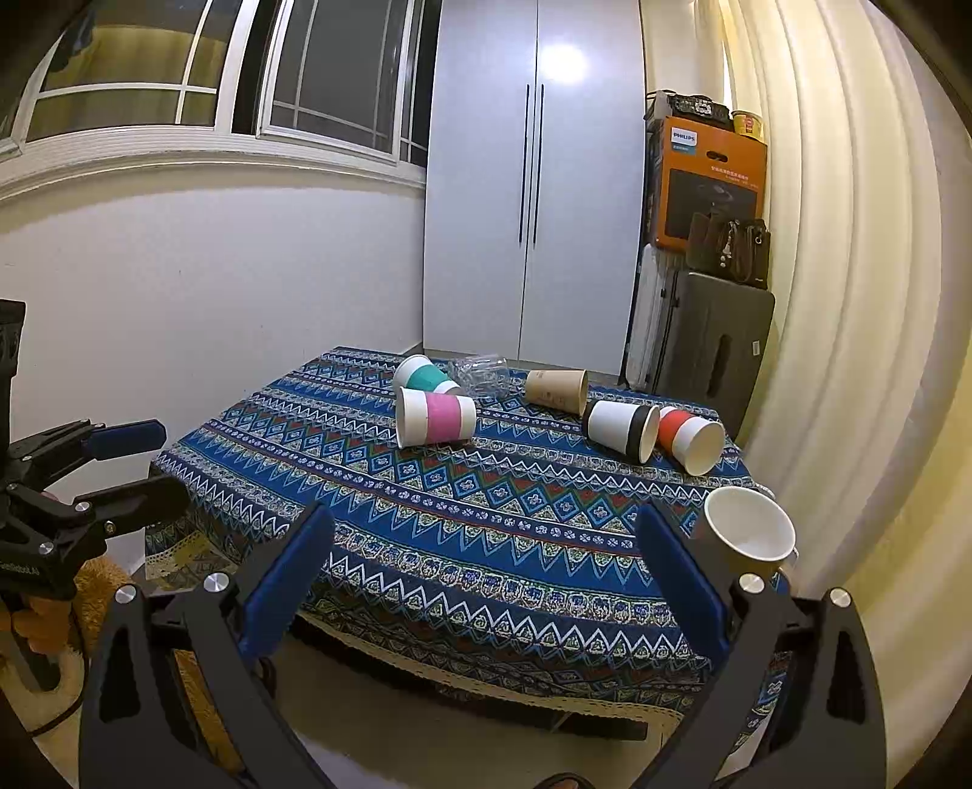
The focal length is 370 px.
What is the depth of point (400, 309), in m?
1.67
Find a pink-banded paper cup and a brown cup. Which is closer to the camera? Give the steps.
Pink-banded paper cup: at (426, 417), depth ≈ 43.4 cm
Brown cup: at (562, 390), depth ≈ 53.7 cm
Depths: 43.4 < 53.7
Closer: pink-banded paper cup
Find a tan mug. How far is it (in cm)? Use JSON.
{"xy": [747, 527], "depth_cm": 27.1}
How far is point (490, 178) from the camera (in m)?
1.48
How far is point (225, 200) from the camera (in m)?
0.65
